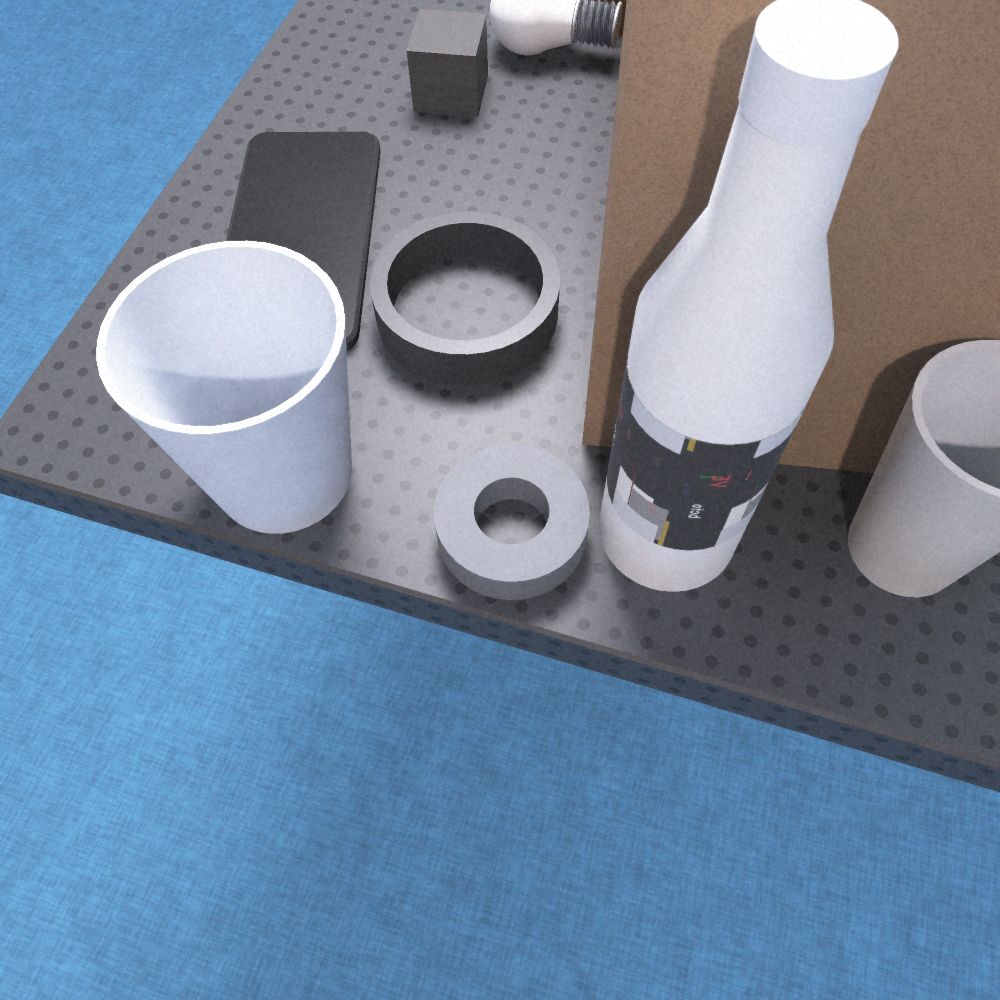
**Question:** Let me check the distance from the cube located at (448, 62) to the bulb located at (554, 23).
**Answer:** About 7.4 centimeters.

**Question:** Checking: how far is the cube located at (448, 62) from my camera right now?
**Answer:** About 50.1 centimeters.

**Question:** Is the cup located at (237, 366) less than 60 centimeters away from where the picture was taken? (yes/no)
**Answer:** Yes.

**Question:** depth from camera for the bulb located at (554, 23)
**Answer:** About 52.5 centimeters.

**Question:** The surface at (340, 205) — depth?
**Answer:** About 48.3 centimeters.

